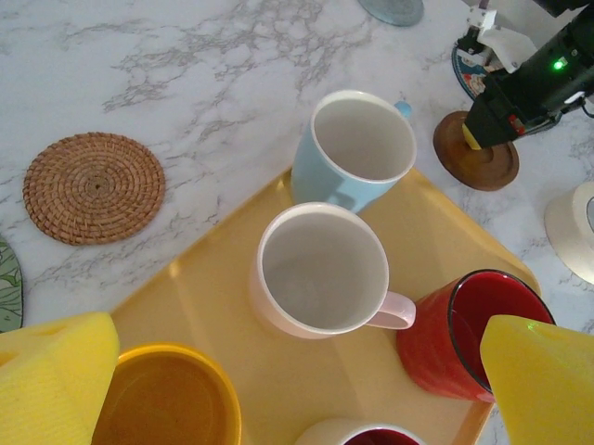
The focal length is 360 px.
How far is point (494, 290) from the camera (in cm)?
27.8
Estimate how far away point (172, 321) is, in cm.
27.4
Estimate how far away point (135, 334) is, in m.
0.26
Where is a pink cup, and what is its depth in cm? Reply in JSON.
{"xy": [320, 268], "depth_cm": 29.1}
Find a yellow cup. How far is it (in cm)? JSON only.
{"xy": [162, 400], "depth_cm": 24.4}
